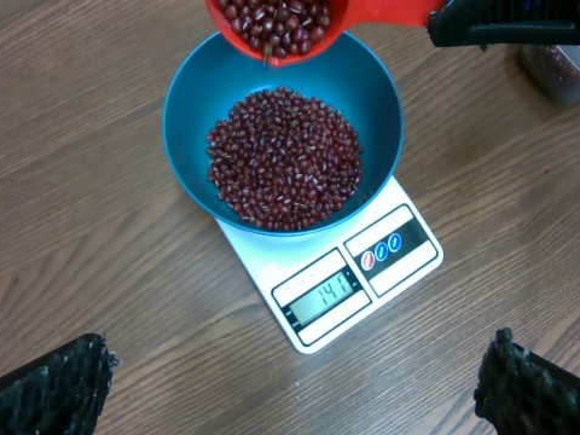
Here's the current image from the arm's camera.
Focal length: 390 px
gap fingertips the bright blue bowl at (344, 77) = 270 mm
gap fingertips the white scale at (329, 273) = 235 mm
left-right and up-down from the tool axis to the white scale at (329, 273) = 23 mm right / 114 mm down
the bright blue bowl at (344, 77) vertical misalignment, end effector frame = 34 mm up
